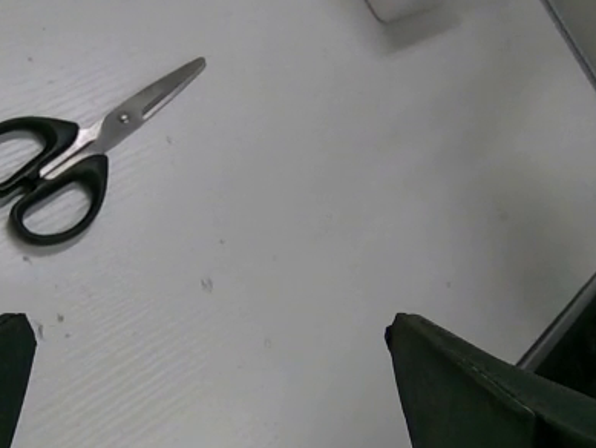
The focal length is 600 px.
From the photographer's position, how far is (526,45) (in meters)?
0.57

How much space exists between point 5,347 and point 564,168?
0.51m

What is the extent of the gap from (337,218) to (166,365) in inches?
5.78

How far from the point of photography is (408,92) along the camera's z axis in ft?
1.50

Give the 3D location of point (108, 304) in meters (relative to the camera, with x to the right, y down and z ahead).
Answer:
(-0.092, 0.039, 0.280)

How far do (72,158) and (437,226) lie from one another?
250 mm

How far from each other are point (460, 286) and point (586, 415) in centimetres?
34.2

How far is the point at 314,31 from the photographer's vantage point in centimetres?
42.3

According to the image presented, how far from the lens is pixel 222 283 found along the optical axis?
0.32 m

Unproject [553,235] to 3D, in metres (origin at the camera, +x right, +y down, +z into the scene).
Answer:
(0.202, 0.010, 0.498)

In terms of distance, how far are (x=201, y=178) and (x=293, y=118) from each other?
0.08 m

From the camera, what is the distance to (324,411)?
32.8 cm

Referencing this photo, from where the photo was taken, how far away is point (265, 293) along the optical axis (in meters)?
0.33

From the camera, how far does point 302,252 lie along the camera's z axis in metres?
0.35

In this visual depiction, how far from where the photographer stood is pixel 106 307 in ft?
0.92

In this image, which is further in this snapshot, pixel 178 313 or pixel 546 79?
pixel 546 79

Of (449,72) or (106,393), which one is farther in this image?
(449,72)

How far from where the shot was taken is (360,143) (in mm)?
411

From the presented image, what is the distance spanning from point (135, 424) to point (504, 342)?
10.57 inches

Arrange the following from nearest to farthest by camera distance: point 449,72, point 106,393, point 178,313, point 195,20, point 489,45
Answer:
point 106,393
point 178,313
point 195,20
point 449,72
point 489,45

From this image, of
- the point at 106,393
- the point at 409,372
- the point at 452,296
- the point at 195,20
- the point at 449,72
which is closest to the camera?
the point at 409,372

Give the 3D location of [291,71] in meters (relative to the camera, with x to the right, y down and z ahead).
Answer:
(-0.005, -0.099, 0.398)

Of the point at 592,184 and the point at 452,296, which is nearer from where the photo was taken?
the point at 452,296
